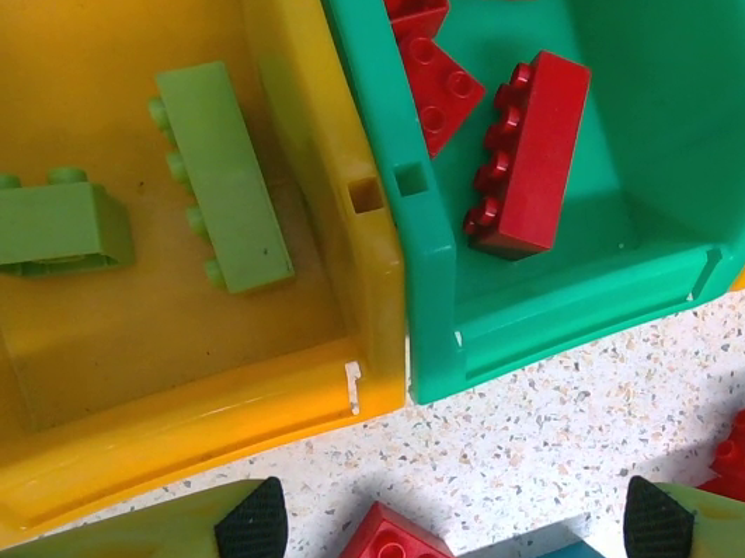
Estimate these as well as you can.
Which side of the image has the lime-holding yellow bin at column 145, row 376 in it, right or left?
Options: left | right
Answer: left
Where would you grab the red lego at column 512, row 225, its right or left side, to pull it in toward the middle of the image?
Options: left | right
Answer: left
